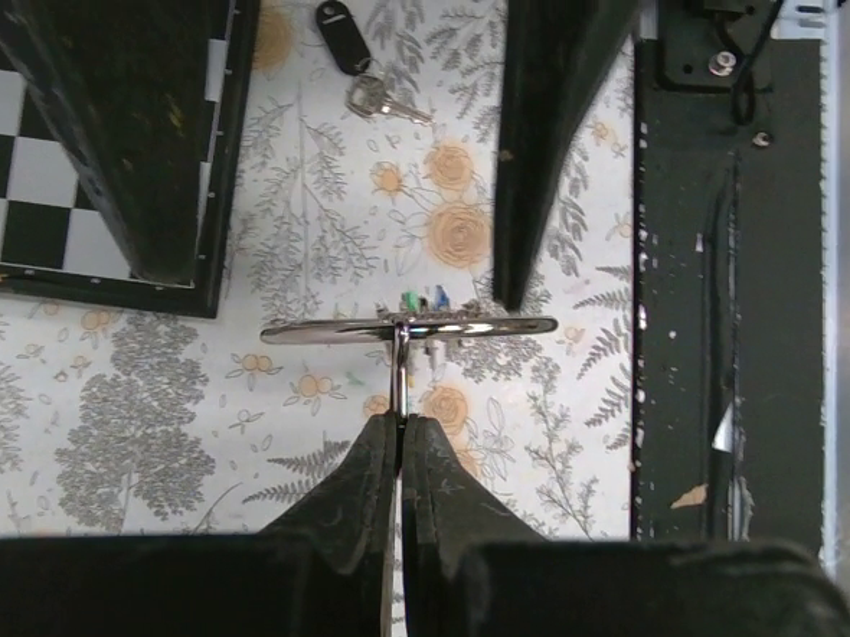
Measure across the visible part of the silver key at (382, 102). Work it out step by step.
Physical span ≈ 4.9 cm
Edges: (352, 87), (424, 123)
Span in the image = √((424 − 352)² + (123 − 87)²) = 80 px
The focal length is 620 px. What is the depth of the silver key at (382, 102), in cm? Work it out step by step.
Depth = focal length × physical span / span in the image = 620 × 4.9 / 80 = 38.0 cm
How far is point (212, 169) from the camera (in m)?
0.348
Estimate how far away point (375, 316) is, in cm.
37.0
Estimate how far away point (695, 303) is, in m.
0.384
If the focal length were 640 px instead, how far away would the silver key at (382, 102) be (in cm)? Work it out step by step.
Depth = focal length × physical span / span in the image = 640 × 4.9 / 80 = 39.2 cm
